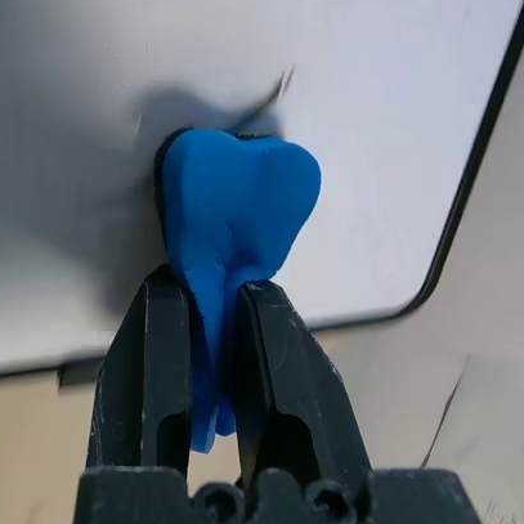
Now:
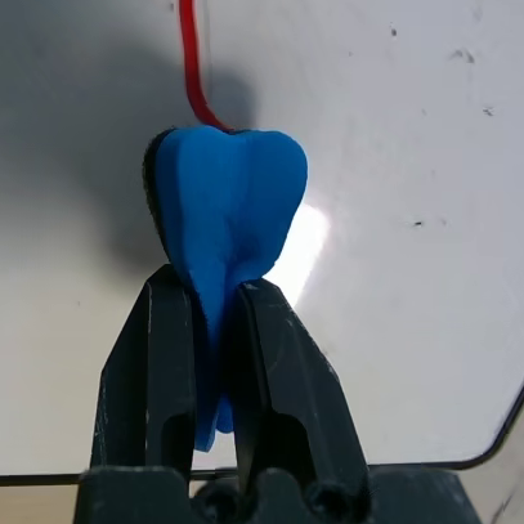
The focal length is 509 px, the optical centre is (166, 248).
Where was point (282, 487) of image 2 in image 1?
on the gripper
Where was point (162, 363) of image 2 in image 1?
on the gripper
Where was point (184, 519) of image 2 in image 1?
on the gripper
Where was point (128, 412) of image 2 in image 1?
on the gripper
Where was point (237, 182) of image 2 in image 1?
moved
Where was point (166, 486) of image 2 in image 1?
on the gripper
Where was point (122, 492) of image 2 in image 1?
on the gripper
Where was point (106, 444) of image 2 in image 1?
on the gripper
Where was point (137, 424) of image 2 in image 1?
on the gripper
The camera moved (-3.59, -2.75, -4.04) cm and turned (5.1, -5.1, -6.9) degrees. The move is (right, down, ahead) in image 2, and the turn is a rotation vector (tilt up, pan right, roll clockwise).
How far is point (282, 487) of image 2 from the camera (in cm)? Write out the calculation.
In image 1: it moves with the camera, so can't triangulate
Depth by eye ≈ 6.3 cm
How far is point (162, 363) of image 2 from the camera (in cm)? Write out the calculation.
In image 1: it moves with the camera, so can't triangulate
Depth by eye ≈ 8.6 cm
